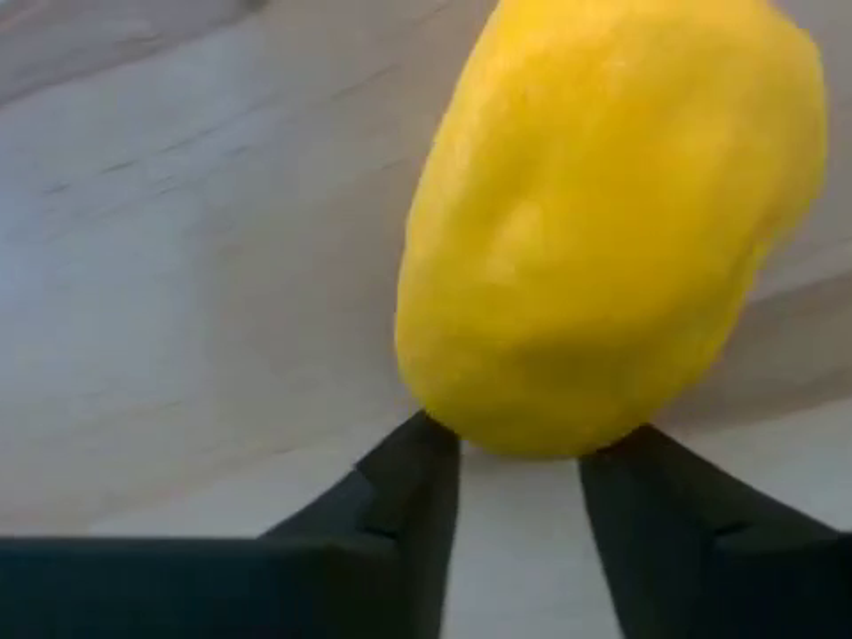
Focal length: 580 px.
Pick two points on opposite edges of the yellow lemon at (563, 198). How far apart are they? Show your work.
True span ≈ 4.8 cm
Edges: (434, 145), (754, 278)
Span in pixels = sqrt((754 - 434)^2 + (278 - 145)^2) = 347 px
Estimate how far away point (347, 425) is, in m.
0.12
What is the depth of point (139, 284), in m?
0.10
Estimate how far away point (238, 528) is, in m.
0.13
